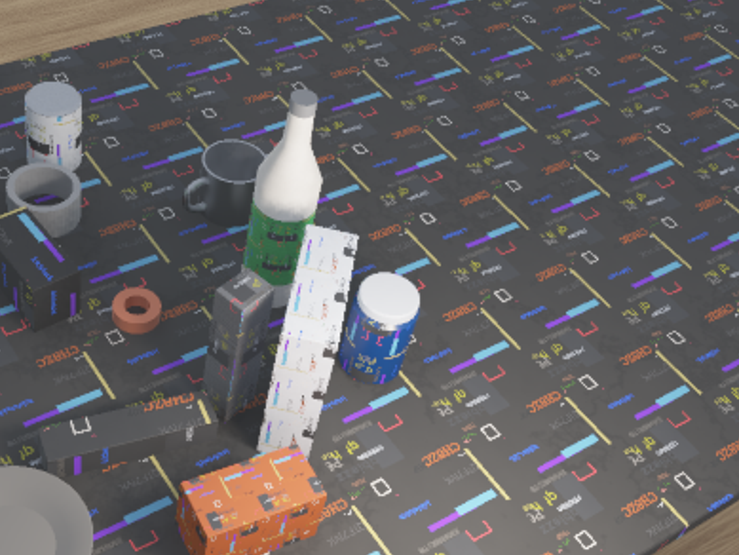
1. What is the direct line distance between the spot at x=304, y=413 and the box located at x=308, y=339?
11.8cm.
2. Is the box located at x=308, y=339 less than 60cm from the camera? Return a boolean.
False
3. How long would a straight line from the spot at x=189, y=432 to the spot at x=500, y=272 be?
51.9cm.
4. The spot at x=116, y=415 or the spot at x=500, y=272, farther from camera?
The spot at x=500, y=272.
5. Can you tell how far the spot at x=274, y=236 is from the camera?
130.8cm.
